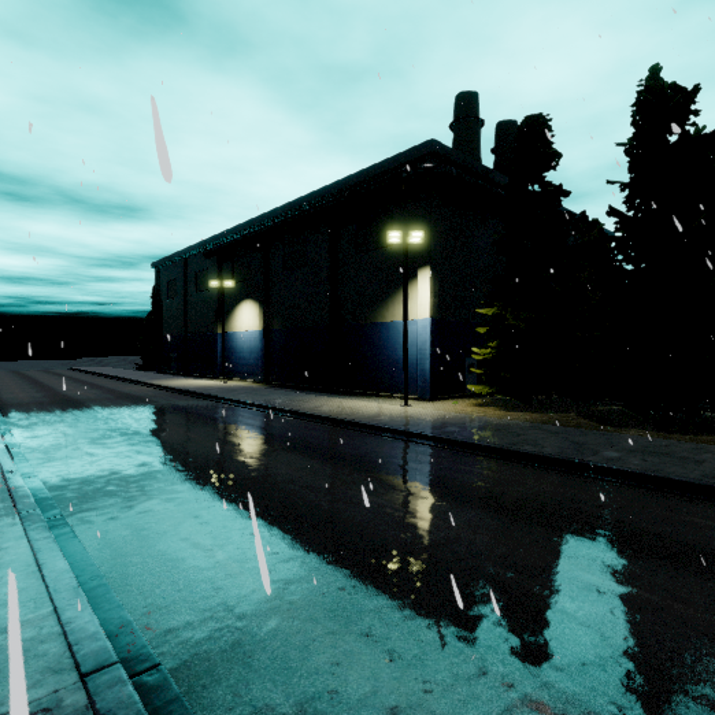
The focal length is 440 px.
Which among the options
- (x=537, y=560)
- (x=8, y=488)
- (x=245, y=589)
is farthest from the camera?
(x=8, y=488)

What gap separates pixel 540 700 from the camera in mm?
4185

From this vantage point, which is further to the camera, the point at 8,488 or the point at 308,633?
the point at 8,488

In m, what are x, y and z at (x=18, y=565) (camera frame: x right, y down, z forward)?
(-4.92, 3.03, 6.47)

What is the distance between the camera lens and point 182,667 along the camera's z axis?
4706mm

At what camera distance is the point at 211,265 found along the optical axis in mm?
51641

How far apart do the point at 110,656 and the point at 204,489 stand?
20.8 feet

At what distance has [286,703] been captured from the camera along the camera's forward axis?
4.21 m

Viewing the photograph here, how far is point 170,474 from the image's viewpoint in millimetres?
12021

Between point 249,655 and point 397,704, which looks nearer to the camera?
point 397,704

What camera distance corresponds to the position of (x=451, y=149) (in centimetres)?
2743

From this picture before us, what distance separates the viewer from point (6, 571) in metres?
6.28

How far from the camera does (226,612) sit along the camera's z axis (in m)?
5.68

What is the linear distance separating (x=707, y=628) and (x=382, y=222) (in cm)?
2883

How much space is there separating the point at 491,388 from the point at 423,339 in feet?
17.0

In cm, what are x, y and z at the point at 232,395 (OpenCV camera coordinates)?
(-855, 261, 3019)

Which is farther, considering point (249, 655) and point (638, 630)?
point (638, 630)

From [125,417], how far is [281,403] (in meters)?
7.97

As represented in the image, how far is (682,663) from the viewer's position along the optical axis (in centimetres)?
464

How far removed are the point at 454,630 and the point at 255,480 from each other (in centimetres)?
729

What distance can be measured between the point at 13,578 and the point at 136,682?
5.12 metres

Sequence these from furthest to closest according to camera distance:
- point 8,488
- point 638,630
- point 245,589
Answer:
point 8,488, point 245,589, point 638,630

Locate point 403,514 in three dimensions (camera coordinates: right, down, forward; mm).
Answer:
(952, 3234, 8987)
